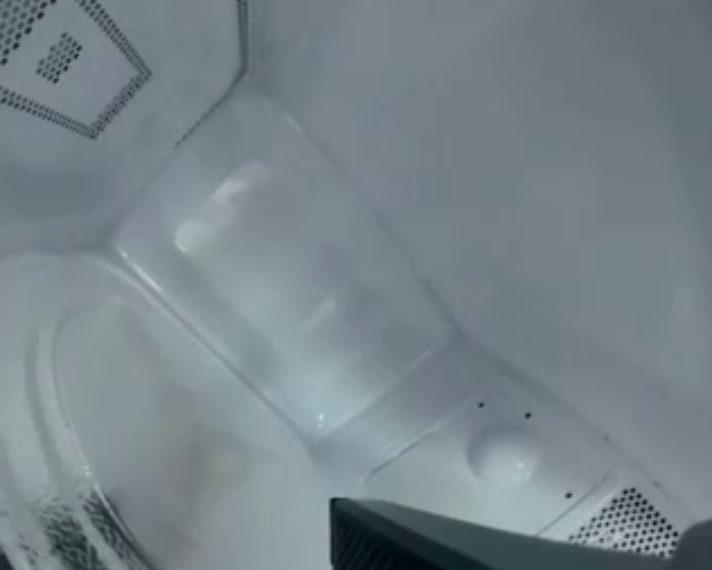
The range from the camera to point column 188, row 179 is 228mm.
The image puts point column 237, row 30 at a depth of 179mm.
Of the pair point column 183, row 206 and point column 372, row 217, the one farther out is point column 372, row 217.
Point column 368, row 181 has a depth from the camera of 239mm.
The camera sees point column 255, row 379 at a depth of 265mm.
